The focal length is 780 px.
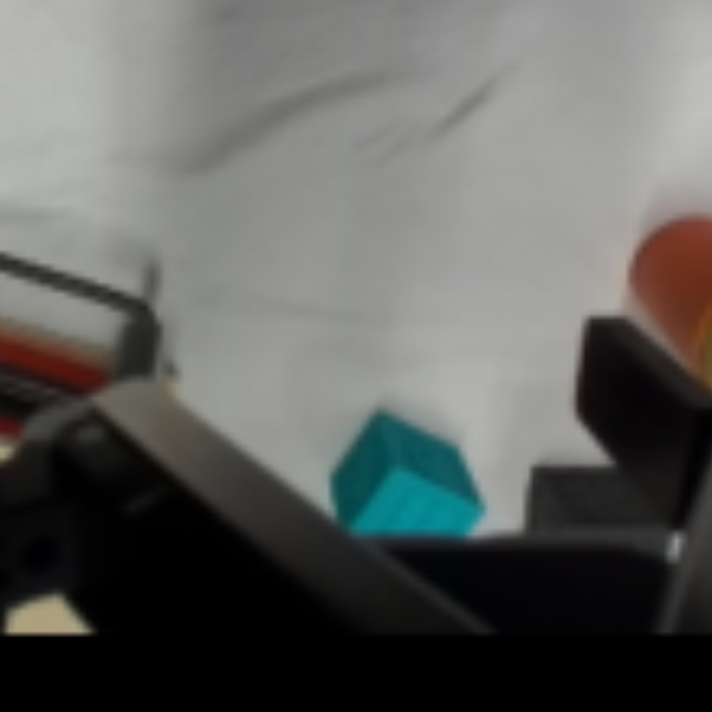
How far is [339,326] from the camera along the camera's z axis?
1.456 feet

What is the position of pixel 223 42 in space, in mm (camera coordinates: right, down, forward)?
(-63, -153, 360)

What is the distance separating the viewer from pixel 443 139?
0.402 metres

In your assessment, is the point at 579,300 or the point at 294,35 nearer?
the point at 294,35

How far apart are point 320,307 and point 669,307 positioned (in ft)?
0.557

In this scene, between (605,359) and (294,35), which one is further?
(294,35)

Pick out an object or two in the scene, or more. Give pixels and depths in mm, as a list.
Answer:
- teal cube (411, 475): 437 mm
- black loop handle (48, 326): 417 mm

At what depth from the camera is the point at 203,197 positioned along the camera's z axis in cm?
39.6

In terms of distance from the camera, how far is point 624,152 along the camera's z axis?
422mm

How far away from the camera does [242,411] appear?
0.460m

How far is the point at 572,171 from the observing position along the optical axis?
1.384 ft

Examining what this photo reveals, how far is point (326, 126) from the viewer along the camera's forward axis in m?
0.389

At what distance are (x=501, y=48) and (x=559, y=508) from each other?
0.260 metres

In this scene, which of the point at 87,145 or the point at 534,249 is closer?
the point at 87,145

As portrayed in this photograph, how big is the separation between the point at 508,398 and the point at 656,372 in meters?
0.349

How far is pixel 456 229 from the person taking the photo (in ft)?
1.401

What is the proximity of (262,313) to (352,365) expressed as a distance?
0.201ft

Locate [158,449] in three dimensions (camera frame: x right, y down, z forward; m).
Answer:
(-0.025, 0.012, 0.098)
